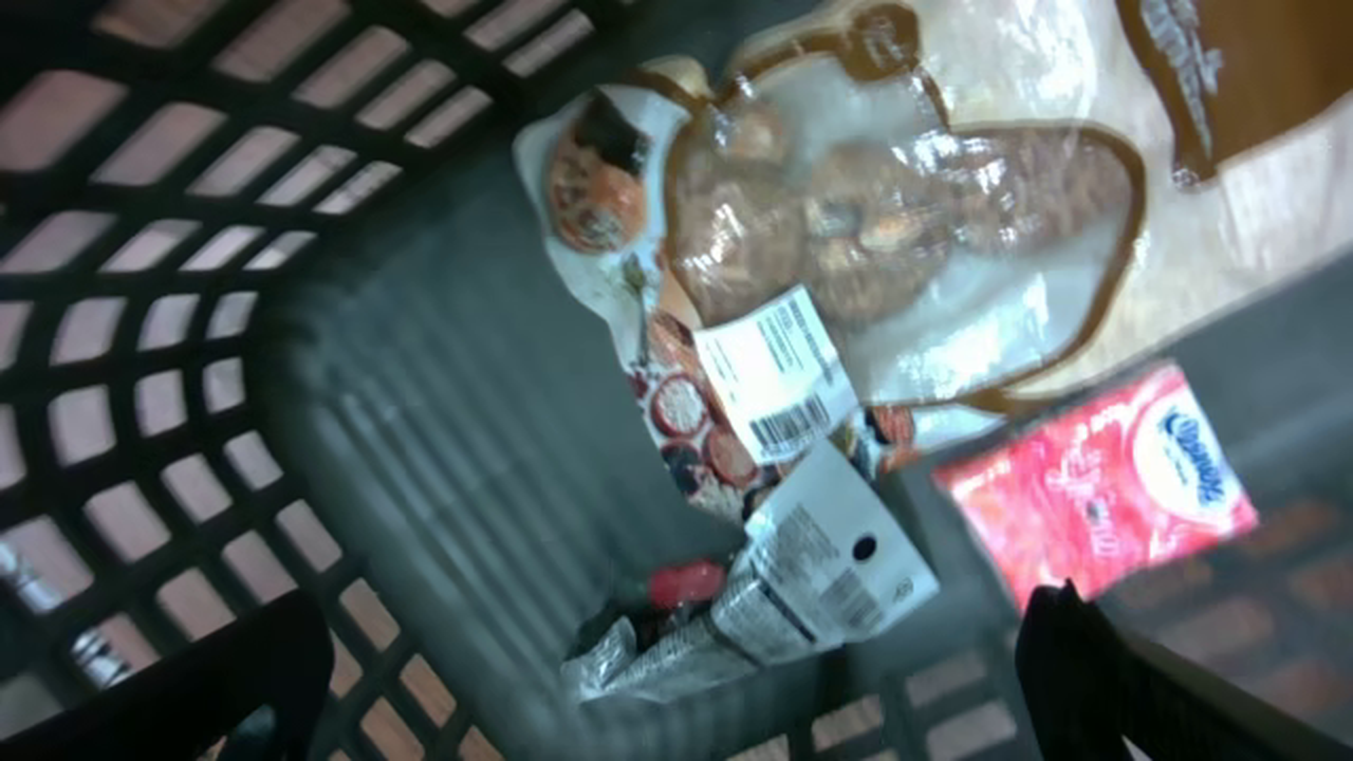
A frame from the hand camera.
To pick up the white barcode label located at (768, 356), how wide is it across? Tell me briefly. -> The real-world width of the white barcode label located at (768, 356) is close to 0.038 m.
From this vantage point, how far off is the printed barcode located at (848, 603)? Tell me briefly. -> The range from the camera to the printed barcode located at (848, 603) is 0.233 m.
